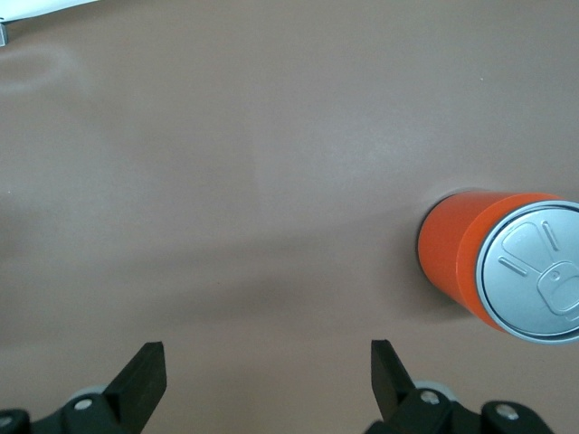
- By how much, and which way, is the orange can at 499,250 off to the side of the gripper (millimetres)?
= 250 right
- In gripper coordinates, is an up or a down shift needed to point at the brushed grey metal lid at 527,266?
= down
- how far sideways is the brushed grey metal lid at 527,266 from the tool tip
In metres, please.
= 0.282 right
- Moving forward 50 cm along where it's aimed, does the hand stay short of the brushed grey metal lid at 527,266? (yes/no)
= no
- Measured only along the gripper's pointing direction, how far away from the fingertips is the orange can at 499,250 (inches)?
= 9.1
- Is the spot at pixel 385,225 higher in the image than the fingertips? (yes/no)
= yes
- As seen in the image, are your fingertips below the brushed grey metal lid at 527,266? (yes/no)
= yes
